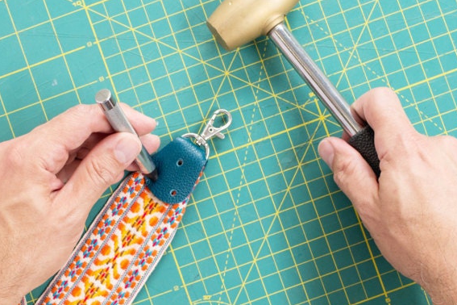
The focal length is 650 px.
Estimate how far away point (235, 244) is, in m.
0.468
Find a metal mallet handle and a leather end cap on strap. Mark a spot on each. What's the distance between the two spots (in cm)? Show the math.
Metal mallet handle: pixel (326, 94), depth: about 42.9 cm
Leather end cap on strap: pixel (177, 170), depth: about 45.2 cm
Difference across the image: about 11.0 cm
Depth difference = 45.2 - 42.9 = 2.3 cm
Distance = sqrt(difference across the image^2 + depth difference^2) = sqrt(11.0^2 + 2.3^2) = 11.2 cm
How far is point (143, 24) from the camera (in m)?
0.469
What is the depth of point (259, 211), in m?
0.467
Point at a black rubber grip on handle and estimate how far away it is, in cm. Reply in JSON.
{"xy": [367, 148], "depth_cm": 42.0}
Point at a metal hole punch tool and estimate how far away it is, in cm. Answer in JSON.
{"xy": [126, 127], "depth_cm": 40.4}
